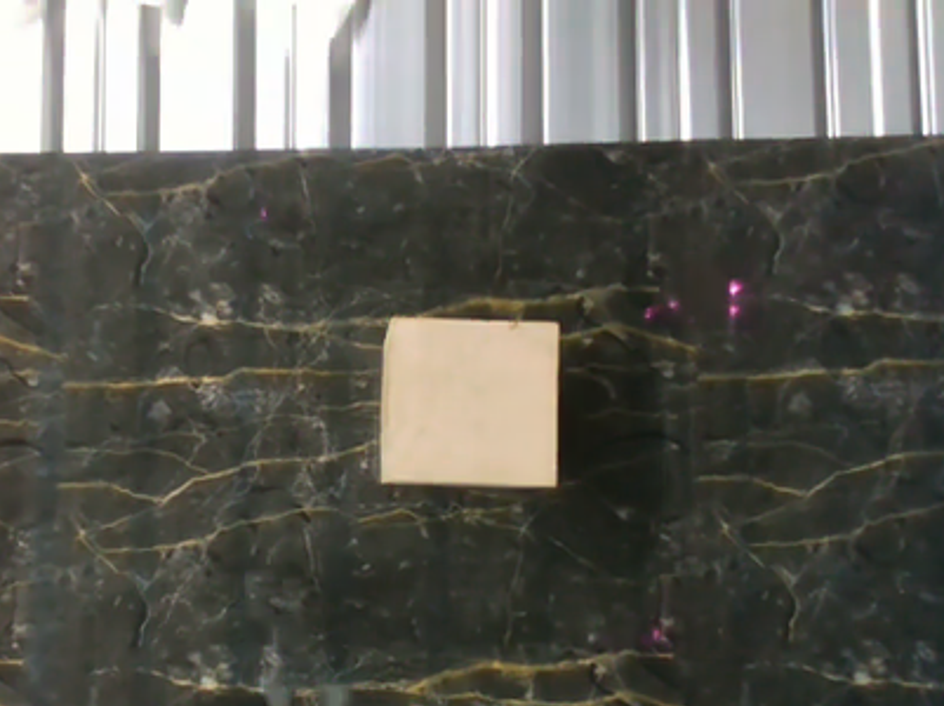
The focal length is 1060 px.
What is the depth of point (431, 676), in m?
0.423
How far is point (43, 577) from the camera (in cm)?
42.8
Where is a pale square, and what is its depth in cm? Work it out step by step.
Location: (469, 368)
Endpoints: (381, 400), (555, 406)
Apparent size = sqrt((555 - 381)^2 + (406 - 400)^2) = 174 px
Actual size: about 6.1 cm
Depth = focal length * actual size / apparent size = 1060 * 6.1 / 174 = 37.2 cm
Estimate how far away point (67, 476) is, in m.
0.431
